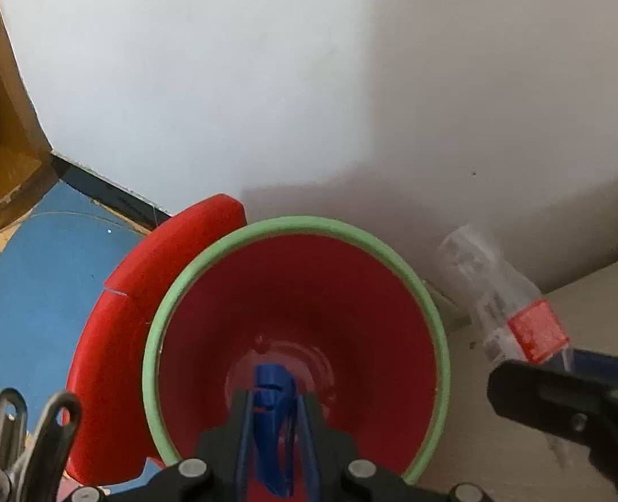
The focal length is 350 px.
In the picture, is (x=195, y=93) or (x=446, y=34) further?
(x=195, y=93)

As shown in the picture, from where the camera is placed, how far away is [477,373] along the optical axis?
37.2 cm

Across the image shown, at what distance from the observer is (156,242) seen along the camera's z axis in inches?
9.90

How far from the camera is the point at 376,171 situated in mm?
362

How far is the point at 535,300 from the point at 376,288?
0.215 metres

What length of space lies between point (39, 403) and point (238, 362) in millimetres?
488

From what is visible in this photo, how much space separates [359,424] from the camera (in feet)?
1.225

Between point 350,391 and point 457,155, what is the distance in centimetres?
31.2

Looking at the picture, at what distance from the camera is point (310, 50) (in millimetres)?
276

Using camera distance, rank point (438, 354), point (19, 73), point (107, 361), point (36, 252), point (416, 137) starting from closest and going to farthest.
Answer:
point (107, 361), point (438, 354), point (416, 137), point (19, 73), point (36, 252)

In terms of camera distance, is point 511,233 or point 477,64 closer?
point 477,64

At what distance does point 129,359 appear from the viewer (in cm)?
23.1

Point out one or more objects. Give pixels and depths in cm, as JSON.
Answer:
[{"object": "red bin", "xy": [421, 333], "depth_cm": 28.3}, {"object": "red lid", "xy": [114, 333], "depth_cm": 21.9}, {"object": "white wall", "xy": [285, 65], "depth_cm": 30.0}]

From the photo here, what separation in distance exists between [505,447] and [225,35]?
0.475m

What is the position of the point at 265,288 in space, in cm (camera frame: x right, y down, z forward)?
(-4.7, 4.1, 37.3)

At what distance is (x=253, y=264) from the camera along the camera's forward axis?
1.023 ft

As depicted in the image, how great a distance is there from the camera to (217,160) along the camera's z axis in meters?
0.458

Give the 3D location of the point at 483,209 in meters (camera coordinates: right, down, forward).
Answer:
(0.180, -0.049, 0.330)
